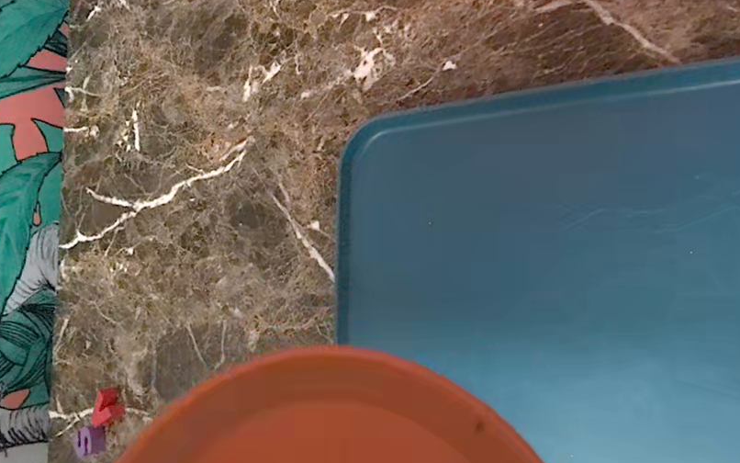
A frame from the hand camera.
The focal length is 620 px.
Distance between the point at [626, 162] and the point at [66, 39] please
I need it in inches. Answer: 26 in
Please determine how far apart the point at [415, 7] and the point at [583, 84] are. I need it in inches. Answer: 5 in
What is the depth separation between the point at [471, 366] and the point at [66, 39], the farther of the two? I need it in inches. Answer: 13 in
